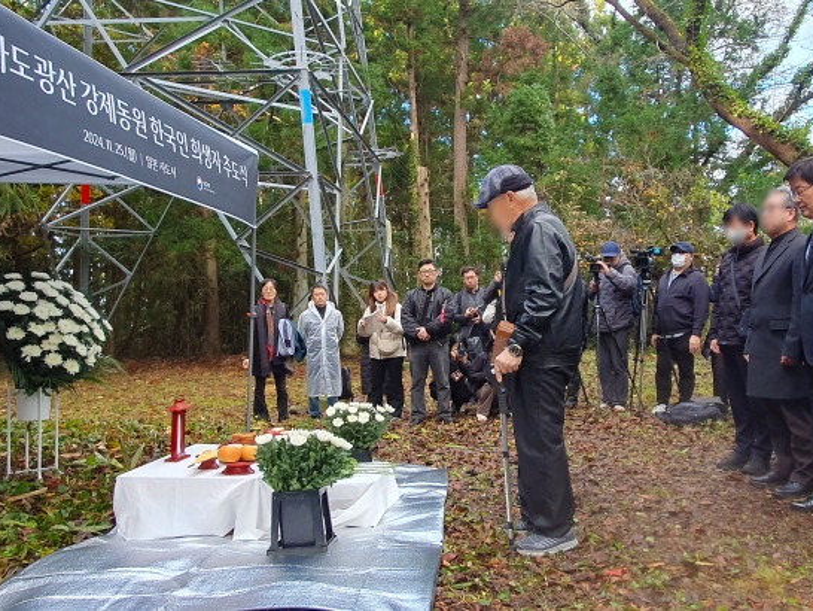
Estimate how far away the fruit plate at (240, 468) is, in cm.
406.6
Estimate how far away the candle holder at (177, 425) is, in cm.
440.2
